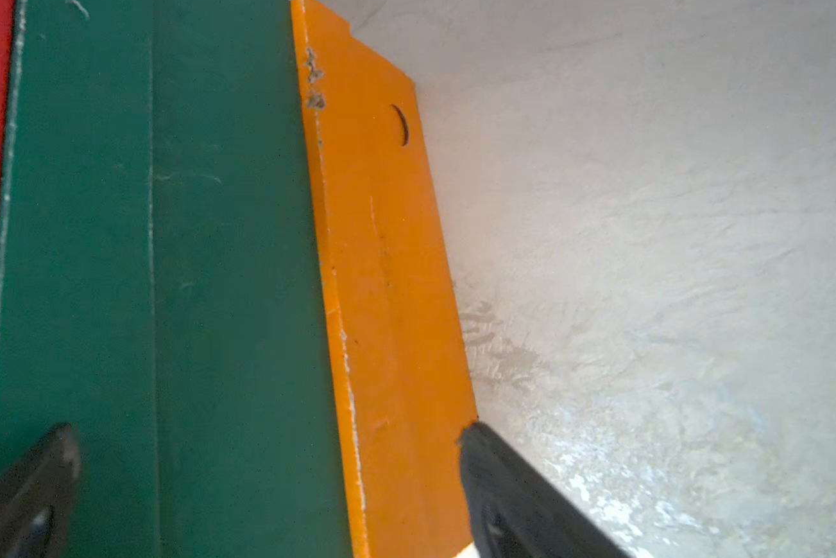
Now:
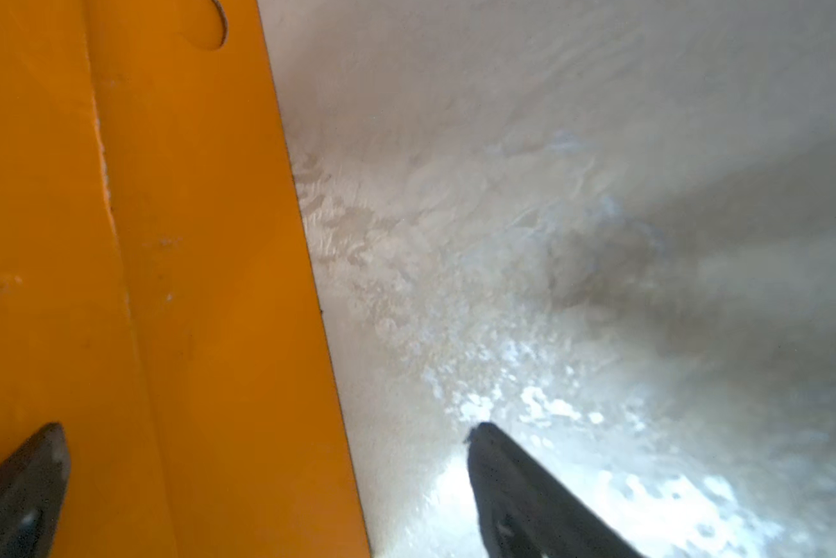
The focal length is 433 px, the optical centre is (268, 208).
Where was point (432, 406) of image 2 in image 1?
[579, 505]
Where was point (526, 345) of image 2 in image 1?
[660, 470]
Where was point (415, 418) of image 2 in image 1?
hidden
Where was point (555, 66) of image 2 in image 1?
[687, 294]
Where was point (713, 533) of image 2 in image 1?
out of view
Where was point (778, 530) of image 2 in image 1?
out of view
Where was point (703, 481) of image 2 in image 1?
out of view
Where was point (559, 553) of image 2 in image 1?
on the gripper
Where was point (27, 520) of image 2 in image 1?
on the gripper
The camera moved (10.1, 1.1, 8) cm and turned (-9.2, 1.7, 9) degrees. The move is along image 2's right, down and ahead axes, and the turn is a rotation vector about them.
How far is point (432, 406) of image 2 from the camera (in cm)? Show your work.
In image 1: (579, 505)
Lens distortion: small, but non-square pixels can throw off triangulation
Estimated depth ≈ 14.4 cm
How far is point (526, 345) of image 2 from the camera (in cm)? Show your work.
In image 1: (660, 470)
Lens distortion: small, but non-square pixels can throw off triangulation
Estimated depth ≈ 12.3 cm
